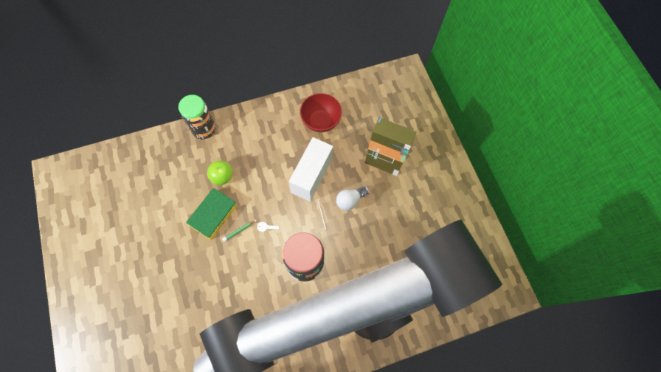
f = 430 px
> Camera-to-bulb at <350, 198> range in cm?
101.8 cm
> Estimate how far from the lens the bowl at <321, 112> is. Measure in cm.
114.5 cm
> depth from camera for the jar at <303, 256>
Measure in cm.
88.0 cm
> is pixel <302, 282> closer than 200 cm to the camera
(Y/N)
Y
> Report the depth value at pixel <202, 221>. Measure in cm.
101.2 cm
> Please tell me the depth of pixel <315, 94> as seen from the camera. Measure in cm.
111.3 cm
